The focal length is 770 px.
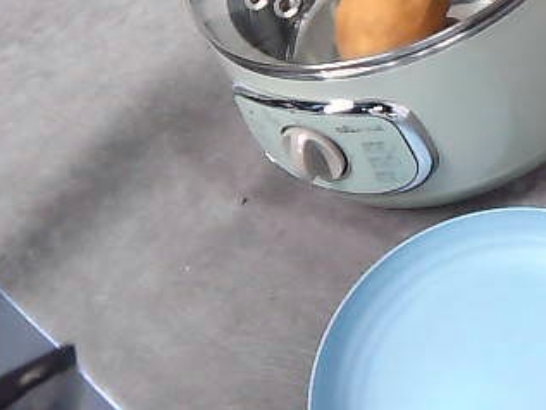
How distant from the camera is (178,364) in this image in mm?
493

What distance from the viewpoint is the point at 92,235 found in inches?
23.43

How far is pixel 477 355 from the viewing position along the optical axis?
1.314 feet

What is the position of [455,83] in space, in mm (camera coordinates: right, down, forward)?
(88, -59, 370)

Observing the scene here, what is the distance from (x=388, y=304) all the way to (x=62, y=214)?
0.979 ft

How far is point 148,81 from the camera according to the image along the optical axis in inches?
26.48

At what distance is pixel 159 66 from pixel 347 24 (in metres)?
0.267

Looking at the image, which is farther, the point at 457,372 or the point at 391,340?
the point at 391,340

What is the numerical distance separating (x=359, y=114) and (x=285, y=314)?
0.150 m

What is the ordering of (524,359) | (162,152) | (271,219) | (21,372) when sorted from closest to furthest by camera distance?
(21,372) < (524,359) < (271,219) < (162,152)

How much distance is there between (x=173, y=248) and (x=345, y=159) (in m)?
0.182

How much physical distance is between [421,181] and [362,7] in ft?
0.362

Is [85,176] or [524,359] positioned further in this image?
[85,176]

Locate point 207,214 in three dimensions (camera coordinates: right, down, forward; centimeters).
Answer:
(-4.6, 0.7, 55.5)

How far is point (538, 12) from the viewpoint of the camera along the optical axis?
0.357 meters

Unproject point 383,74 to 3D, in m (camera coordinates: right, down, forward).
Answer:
(0.053, -0.063, 0.370)

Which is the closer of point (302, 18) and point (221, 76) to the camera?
point (302, 18)

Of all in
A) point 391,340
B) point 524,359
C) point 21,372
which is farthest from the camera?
point 391,340

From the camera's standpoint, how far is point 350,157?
1.352ft

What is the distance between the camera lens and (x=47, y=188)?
65.0 centimetres

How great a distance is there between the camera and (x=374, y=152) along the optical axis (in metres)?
0.403

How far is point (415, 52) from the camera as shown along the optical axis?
359 millimetres

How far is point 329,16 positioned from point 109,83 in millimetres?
244
